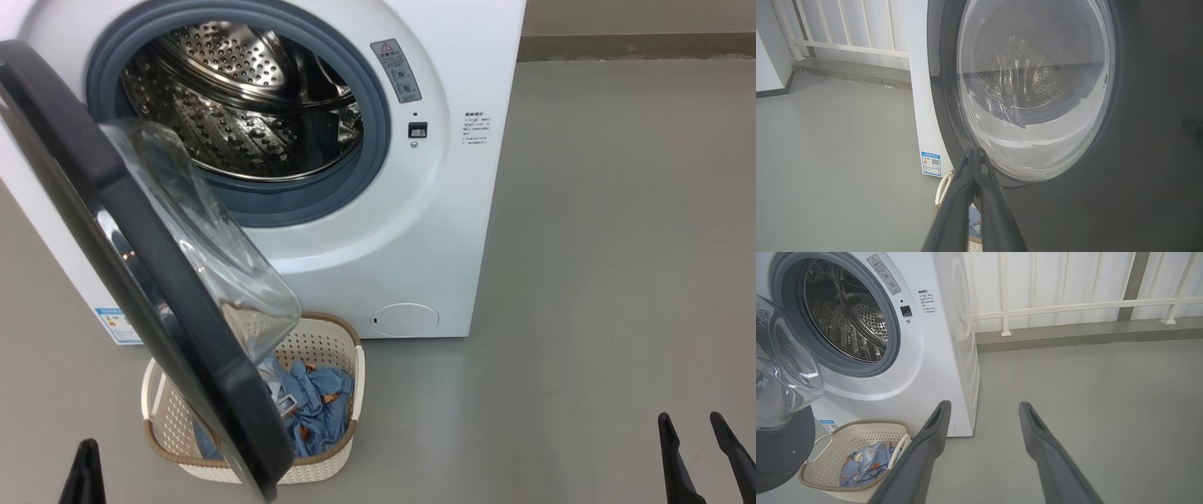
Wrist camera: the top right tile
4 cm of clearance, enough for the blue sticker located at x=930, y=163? No.
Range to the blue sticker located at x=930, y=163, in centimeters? 60.4 cm.
